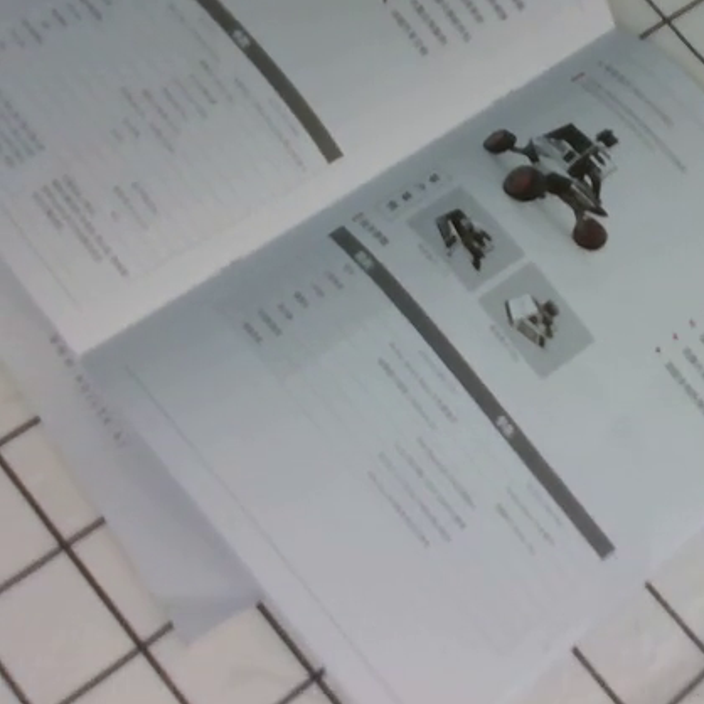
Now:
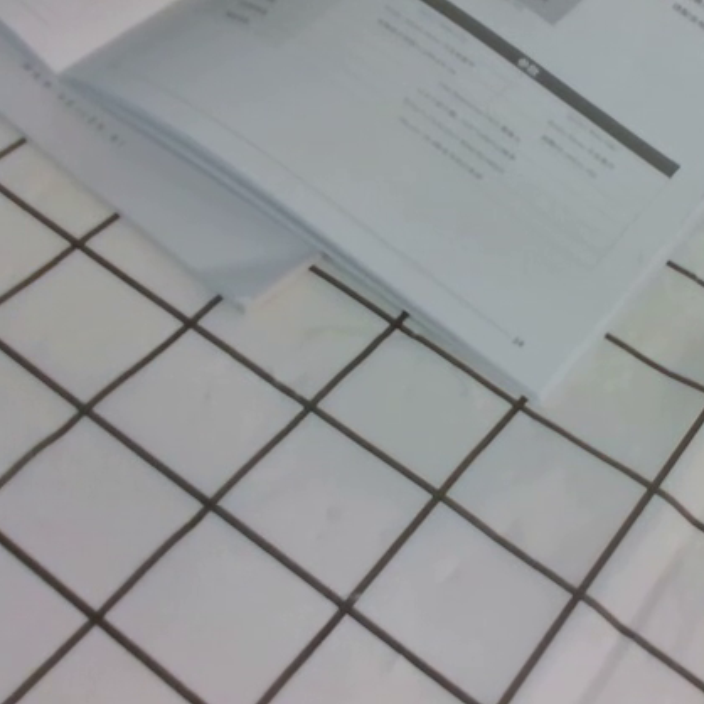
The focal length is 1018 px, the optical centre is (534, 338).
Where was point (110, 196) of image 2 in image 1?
[98, 500]
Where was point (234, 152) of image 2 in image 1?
[215, 484]
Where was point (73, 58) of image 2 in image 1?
[98, 338]
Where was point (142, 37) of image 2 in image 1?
[164, 325]
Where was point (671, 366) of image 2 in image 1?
out of view
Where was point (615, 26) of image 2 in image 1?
[602, 377]
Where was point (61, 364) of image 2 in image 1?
[30, 672]
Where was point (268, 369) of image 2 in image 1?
out of view
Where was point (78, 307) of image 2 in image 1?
[53, 614]
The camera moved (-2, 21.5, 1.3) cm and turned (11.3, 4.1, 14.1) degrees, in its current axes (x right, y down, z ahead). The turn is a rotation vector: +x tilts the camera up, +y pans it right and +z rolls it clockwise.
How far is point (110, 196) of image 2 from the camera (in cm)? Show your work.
In image 1: (98, 500)
Lens distortion: small
Without the rotation = (98, 500) rotated by (-11.3, -4.1, -14.1) degrees = (62, 847)
Shift in y = 847 − 196 = 651 px
Pixels from centre = 847 − 338 = 509 px
Depth = (focal length × move down − pixels from centre × move ahead) / shift = (1018 × 21.5 − 509 × 1.3) / 651 = (21887 − 661.7) / 651 = 21225.3 / 651 = 32.6 cm
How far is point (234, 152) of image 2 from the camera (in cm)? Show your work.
In image 1: (215, 484)
Lens distortion: small
Without the rotation = (215, 484) rotated by (-11.3, -4.1, -14.1) degrees = (188, 793)
Shift in y = 793 − 152 = 641 px
Pixels from centre = 793 − 338 = 455 px
Depth = (focal length × move down − pixels from centre × move ahead) / shift = (1018 × 21.5 − 455 × 1.3) / 641 = (21887 − 591.5) / 641 = 21295.5 / 641 = 33.2 cm
